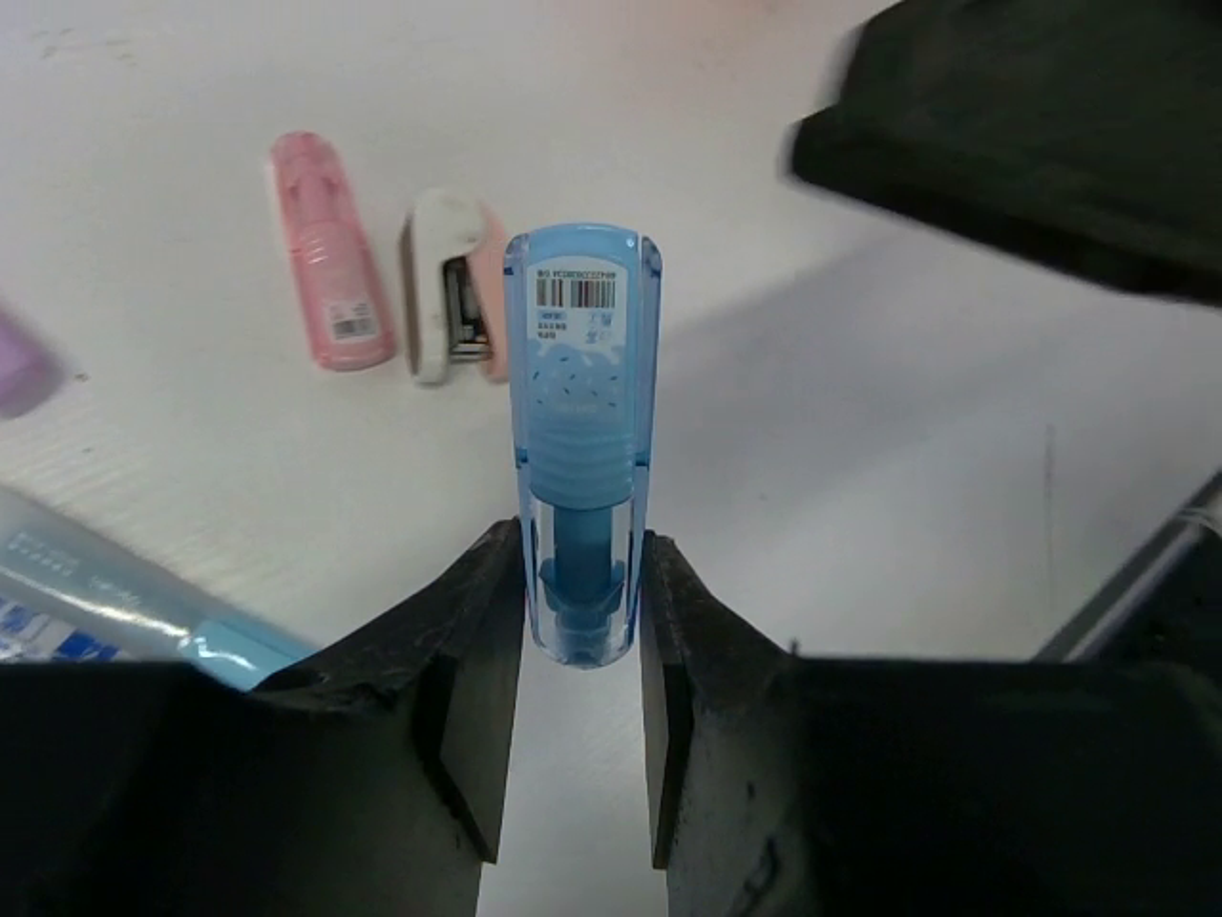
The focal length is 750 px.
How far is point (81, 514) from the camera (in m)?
0.218
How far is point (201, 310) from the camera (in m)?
0.242
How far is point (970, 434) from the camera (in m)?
0.372
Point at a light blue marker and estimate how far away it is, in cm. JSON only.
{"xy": [583, 281], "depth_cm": 12.4}
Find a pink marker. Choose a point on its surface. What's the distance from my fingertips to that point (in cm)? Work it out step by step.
Where the fingertips would meet: pixel (580, 549), depth: about 14.9 cm
Pink marker: pixel (340, 295), depth: about 24.8 cm
Ahead = object depth - fingertip depth = 24.8 - 14.9 = 9.9 cm
Right of the fingertips: about -8.4 cm
Down from the fingertips: about -7.3 cm
Straight-line distance = sqrt(ahead^2 + right^2 + down^2) = sqrt(9.9^2 + (-8.4)^2 + (-7.3)^2) = 14.9 cm
